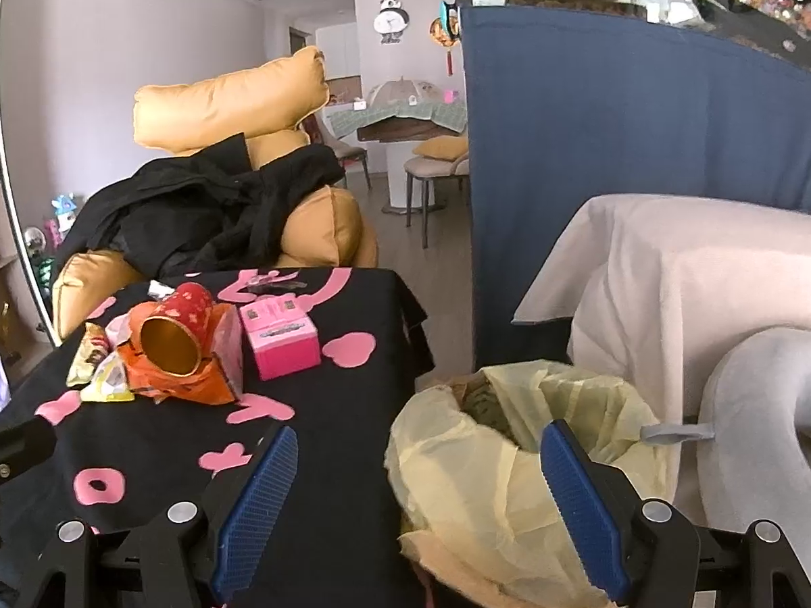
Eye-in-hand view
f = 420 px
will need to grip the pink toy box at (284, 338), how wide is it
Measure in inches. Somewhere near 2.9 in.
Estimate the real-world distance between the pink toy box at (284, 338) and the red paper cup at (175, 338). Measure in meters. They're about 0.116 m apart.
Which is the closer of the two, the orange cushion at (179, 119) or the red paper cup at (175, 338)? The red paper cup is closest.
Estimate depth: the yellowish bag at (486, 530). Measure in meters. Close to 0.229 m.
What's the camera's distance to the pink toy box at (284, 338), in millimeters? The depth is 425 mm.
